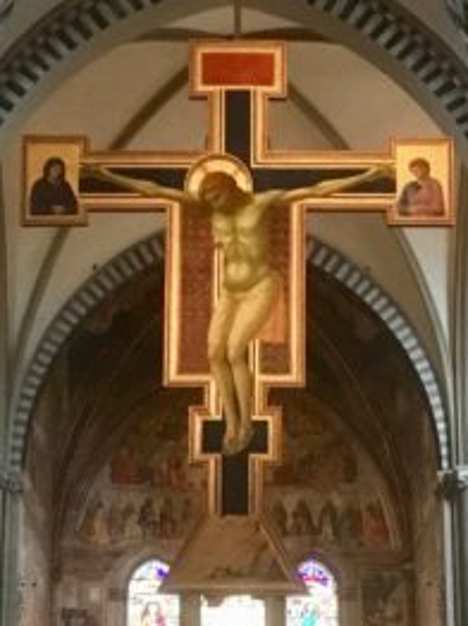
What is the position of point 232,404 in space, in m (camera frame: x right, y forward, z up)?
(-0.01, 14.85, -0.80)

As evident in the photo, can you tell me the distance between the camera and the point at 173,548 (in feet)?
112

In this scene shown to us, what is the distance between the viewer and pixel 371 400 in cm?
3356

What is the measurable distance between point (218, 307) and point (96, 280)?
12.2m

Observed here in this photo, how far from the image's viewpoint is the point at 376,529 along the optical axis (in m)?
34.3

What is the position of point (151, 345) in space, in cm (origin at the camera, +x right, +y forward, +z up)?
(-161, 3355, -63)

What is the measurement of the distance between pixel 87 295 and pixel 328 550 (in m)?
9.78

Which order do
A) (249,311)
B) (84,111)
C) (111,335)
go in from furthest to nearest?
1. (111,335)
2. (84,111)
3. (249,311)

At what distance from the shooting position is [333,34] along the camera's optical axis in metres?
21.1

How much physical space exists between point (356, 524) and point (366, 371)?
3.35m

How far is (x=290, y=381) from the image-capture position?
49.0 ft

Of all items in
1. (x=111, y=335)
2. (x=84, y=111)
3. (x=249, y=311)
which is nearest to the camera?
(x=249, y=311)

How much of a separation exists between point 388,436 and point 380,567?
2.65 meters

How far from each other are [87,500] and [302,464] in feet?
14.6

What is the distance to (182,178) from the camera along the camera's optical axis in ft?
50.0

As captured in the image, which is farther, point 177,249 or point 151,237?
point 151,237

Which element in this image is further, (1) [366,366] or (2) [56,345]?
(1) [366,366]

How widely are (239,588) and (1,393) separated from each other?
8.53 meters

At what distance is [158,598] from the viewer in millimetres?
34134

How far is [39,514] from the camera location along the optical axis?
3142 centimetres

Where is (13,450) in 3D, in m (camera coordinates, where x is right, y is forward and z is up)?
(-3.34, 25.82, -2.07)

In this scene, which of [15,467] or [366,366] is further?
[366,366]

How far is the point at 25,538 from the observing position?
2901cm
